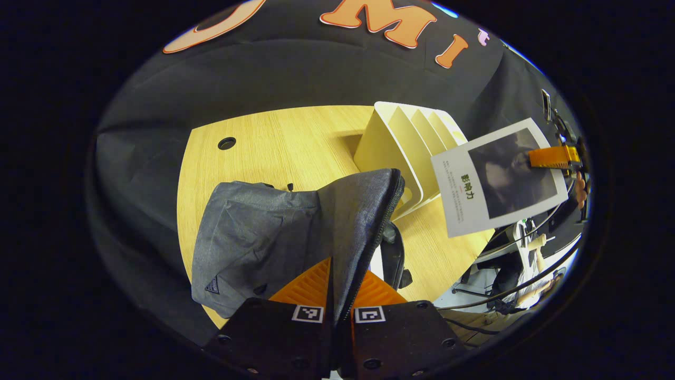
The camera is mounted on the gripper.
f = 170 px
Who's farther from the camera here, the point at (195, 220) or the point at (283, 161)? Answer in a sentence. My answer is the point at (283, 161).
The point at (252, 158) from the point at (354, 234), distance? Round it. Tell me briefly. Straight line: 40cm.
What's the camera depth reading for the point at (360, 263)? Round it. Tell me briefly. Roughly 10cm from the viewpoint.
What's the distance from my viewpoint to the point at (392, 294)? Round it. Tell me briefly. About 8cm.
At what distance from the camera does the point at (252, 158) appear? Round it. Answer in a sentence. The depth is 40cm.
The point at (308, 273) — depth? Round it. Answer in a sentence. It's roughly 11cm from the lens.
is the point at (354, 234) closer than 20cm to the camera yes
